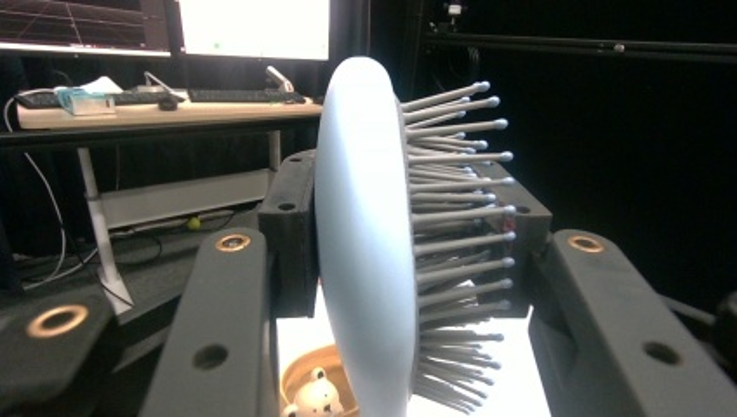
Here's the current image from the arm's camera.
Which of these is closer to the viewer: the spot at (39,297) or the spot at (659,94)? the spot at (659,94)
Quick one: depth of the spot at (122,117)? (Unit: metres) 1.04 meters
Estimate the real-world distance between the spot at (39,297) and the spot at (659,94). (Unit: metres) 2.16 meters
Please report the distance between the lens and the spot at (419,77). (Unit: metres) 1.52 meters
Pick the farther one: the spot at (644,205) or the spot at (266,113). the spot at (266,113)
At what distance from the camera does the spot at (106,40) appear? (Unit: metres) 1.29 meters
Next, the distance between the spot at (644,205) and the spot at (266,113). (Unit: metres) 1.16 meters
